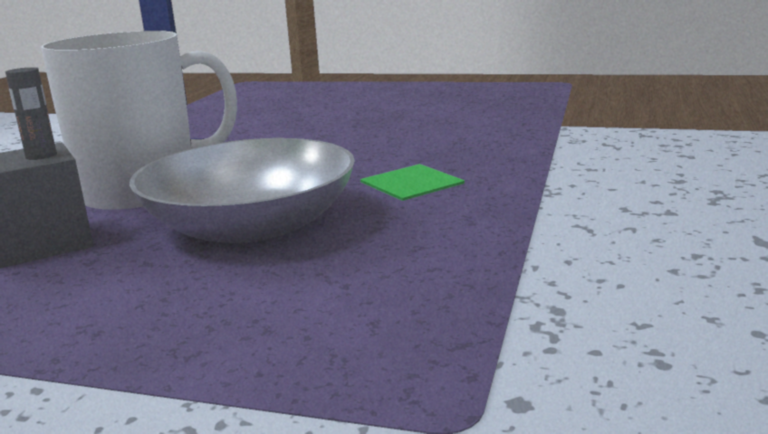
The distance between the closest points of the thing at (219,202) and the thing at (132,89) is 18 mm.
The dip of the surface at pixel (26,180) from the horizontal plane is 90°.
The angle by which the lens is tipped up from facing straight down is 69°.
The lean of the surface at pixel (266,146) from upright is 20°.
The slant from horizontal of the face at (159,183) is 60°.
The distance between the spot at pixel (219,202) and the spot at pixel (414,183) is 146 mm.
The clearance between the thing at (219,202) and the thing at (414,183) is 45 mm.
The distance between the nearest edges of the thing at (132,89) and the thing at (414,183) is 119 mm.
